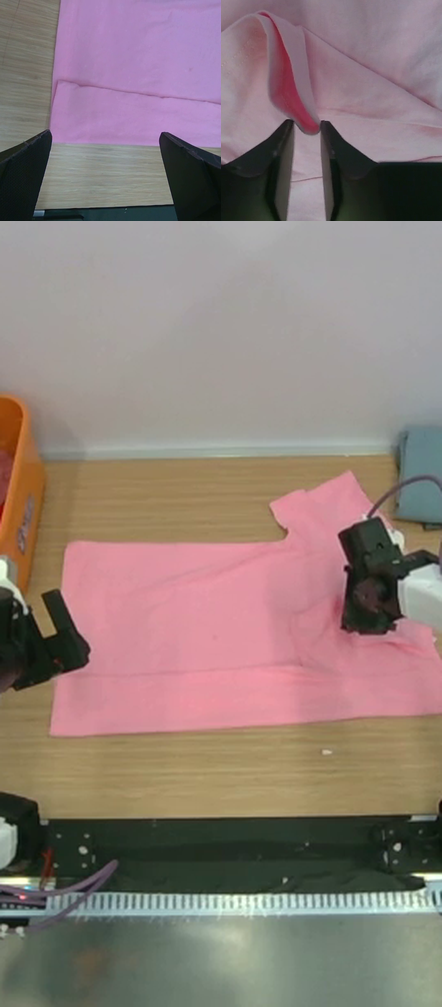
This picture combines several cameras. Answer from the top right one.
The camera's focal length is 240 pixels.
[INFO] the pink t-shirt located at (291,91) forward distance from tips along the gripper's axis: 19 mm
